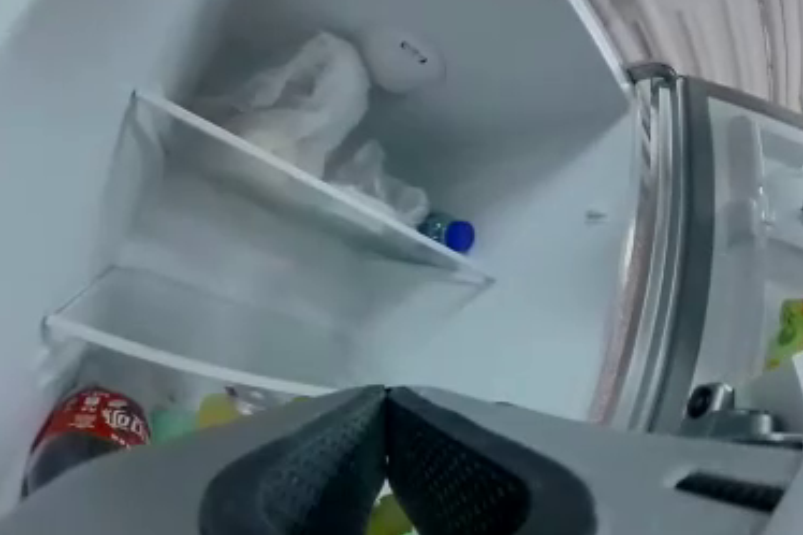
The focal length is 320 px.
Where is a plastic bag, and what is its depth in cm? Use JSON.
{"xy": [299, 110], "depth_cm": 36.0}
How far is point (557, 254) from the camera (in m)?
0.348
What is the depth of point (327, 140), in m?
0.386
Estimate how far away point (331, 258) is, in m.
0.585
